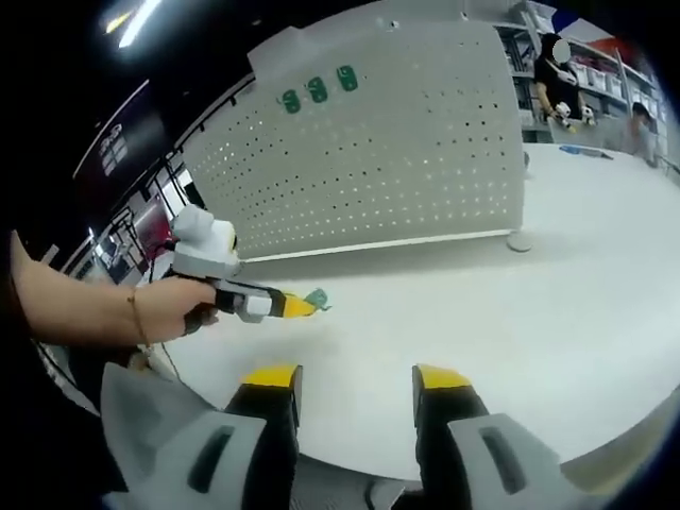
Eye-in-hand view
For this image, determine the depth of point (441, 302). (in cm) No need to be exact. 29 centimeters
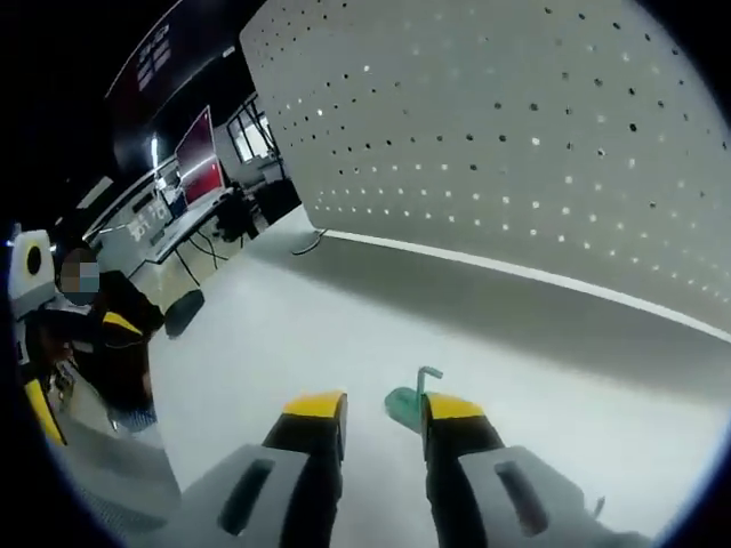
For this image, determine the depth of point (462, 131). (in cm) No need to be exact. 15 centimeters
